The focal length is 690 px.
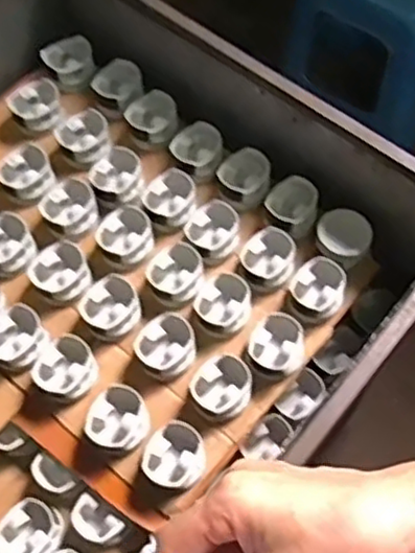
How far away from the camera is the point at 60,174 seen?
1040 mm

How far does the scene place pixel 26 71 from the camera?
108.9 centimetres

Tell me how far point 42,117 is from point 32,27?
0.446ft

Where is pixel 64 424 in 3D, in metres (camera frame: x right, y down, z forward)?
(-0.181, 0.190, 0.892)

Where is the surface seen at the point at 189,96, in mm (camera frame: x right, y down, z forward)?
(-25, -268, 1051)

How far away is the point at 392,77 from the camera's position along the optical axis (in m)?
1.37

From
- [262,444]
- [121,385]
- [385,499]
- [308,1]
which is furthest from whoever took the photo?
[308,1]

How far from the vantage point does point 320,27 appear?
138.5 centimetres

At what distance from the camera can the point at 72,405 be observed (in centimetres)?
90.3

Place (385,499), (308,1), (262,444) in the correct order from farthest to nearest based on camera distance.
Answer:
(308,1) → (262,444) → (385,499)

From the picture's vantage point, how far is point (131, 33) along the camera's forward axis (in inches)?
41.63

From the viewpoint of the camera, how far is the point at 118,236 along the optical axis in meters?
0.97

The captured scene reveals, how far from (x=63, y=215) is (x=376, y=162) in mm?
433

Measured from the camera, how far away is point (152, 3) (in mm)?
977

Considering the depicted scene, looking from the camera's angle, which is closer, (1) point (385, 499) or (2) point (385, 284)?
(1) point (385, 499)

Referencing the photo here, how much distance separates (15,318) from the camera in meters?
0.92

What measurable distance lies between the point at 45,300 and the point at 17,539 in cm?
30.2

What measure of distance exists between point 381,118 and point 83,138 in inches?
27.41

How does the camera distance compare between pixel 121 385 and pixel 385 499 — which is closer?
pixel 385 499

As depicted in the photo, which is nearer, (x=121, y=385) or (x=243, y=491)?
(x=243, y=491)

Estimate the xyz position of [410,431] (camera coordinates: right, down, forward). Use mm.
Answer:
(422, 322, 1408)

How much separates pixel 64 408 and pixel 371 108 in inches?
36.19

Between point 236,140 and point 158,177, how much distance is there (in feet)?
0.44
